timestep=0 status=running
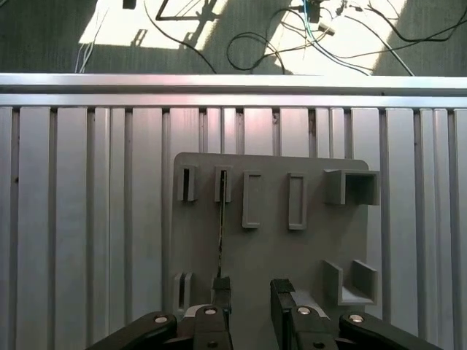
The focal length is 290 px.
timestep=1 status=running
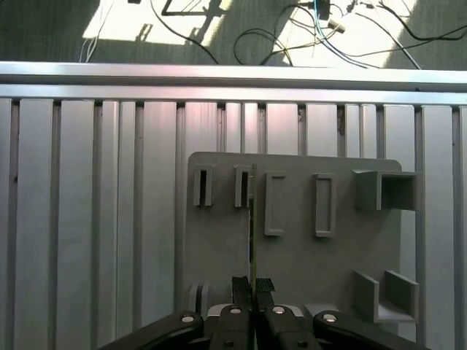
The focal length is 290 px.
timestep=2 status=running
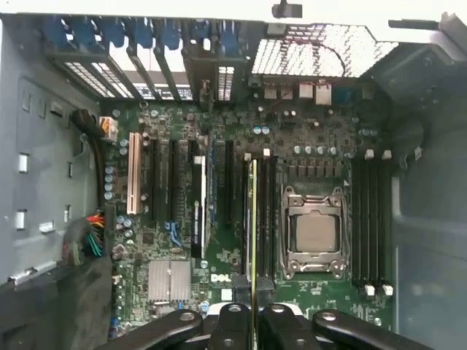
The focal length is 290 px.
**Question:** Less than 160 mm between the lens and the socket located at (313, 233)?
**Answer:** no

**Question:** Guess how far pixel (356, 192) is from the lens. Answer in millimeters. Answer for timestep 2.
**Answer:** 326 mm or so.

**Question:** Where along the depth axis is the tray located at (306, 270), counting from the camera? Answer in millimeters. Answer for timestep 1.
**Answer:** Looks like 273 mm.

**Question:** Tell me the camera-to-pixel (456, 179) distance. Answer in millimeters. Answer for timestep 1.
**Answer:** It's about 290 mm away.

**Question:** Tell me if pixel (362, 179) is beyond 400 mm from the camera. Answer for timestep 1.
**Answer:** no

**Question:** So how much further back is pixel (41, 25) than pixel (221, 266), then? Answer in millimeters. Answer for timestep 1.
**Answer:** Around 840 mm, I think.

